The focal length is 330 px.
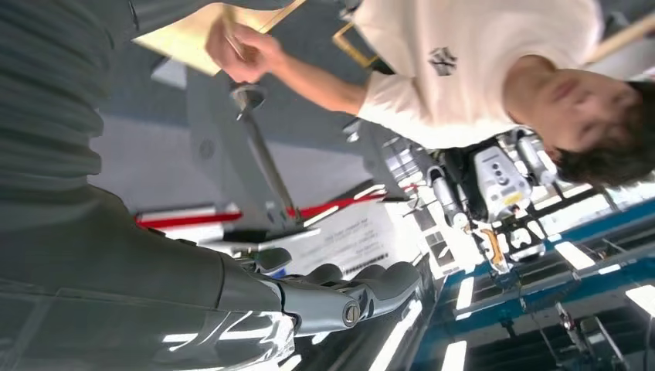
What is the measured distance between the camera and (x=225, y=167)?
150.7 centimetres

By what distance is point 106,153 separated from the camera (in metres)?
2.11

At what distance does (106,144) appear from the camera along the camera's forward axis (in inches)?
79.53

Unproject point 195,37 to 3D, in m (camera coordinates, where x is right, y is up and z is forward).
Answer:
(-0.224, 0.260, 0.565)

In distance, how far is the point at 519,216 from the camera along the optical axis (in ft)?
6.31

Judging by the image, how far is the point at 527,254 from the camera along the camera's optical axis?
5.986ft

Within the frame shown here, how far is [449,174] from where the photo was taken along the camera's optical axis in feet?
6.54

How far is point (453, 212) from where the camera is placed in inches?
75.06

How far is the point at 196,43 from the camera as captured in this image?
0.58 m

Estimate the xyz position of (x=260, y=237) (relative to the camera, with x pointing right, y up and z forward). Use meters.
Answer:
(-0.282, -0.206, 1.432)

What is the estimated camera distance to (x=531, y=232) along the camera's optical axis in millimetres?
1905
